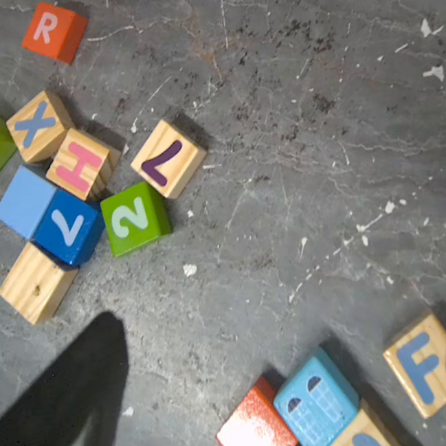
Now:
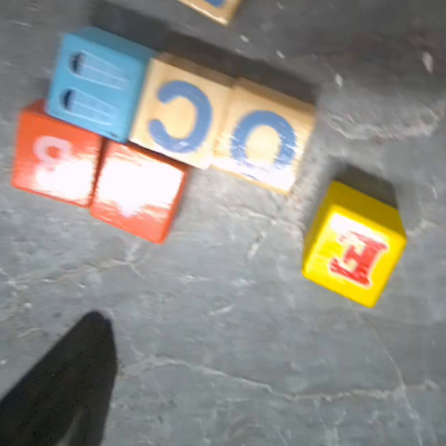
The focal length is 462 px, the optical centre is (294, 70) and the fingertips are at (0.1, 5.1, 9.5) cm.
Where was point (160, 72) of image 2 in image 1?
[361, 422]
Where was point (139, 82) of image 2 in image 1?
[346, 423]
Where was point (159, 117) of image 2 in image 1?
out of view
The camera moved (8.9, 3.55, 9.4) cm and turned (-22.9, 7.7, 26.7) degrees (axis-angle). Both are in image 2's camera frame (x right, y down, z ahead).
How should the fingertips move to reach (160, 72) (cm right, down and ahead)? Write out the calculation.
Match in image 1: (361, 422)
Lens distortion: small
With the camera's turn undone = (361, 422) rotated by (22.9, -7.7, -26.7) degrees = (379, 150)
Disparity in x = 379 - 160 = 219 px
Pixels from centre = 379 - 294 = 85 px
Depth = (focal length × move right - pixels from centre × move ahead) / disparity = (462 × 8.9 - 85 × 9.4) / 219 = (4111.8 - 799) / 219 = 3312.8 / 219 = 15.1 cm
Right of the camera = (x - centre x) × depth / focal length = (160 - 294) × 15.1 / 462 = -4.4 cm
Down from the camera = (y - centre y) × depth / focal length = (72 - 70) × 15.1 / 462 = 0.1 cm
Offset = (right, down, depth) - fingertips = (-4.4, 0.1, 15.1) - (0.1, 5.1, 9.5) = (-4.5, -5.0, 5.6) cm
Between the fingers? no
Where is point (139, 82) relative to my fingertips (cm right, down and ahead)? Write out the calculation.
Match in image 1: (346, 423)
Lens distortion: small
With the camera's turn undone = (346, 423) rotated by (22.9, -7.7, -26.7) degrees = (368, 156)
Disparity in x = 368 - 139 = 229 px
Pixels from centre = 368 - 294 = 74 px
Depth = (focal length × move right - pixels from centre × move ahead) / disparity = (462 × 8.9 - 74 × 9.4) / 229 = (4111.8 - 695.6) / 229 = 3416.2 / 229 = 14.9 cm
Right of the camera = (x - centre x) × depth / focal length = (139 - 294) × 14.9 / 462 = -5.0 cm
Down from the camera = (y - centre y) × depth / focal length = (82 - 70) × 14.9 / 462 = 0.4 cm
Offset = (right, down, depth) - fingertips = (-5.0, 0.4, 14.9) - (0.1, 5.1, 9.5) = (-5.1, -4.7, 5.4) cm
Between the fingers? no
